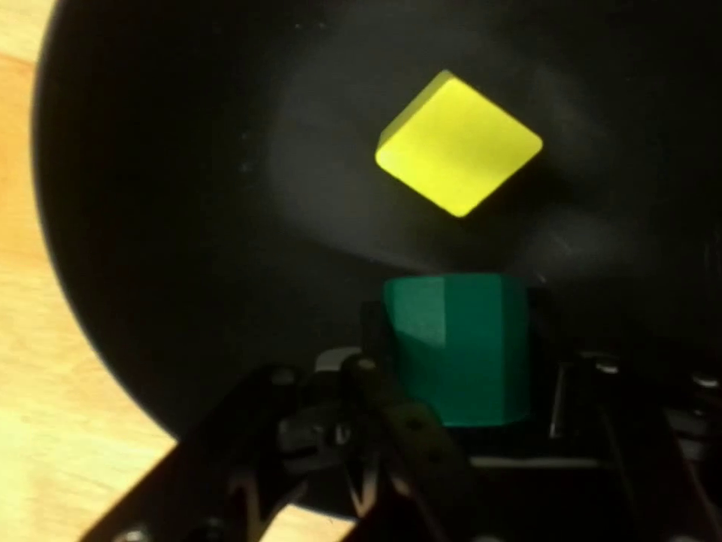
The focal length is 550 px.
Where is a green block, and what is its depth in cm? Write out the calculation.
Position in the image: (465, 346)
Endpoints: (455, 274), (458, 427)
Apparent size = sqrt((458 - 455)^2 + (427 - 274)^2) = 153 px
Real size ≈ 3.7 cm
Distance from the camera = focal length * real size / apparent size = 550 * 3.7 / 153 = 13.3 cm
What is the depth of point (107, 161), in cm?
13.8
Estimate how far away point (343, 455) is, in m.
0.122
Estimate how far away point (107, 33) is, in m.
0.123
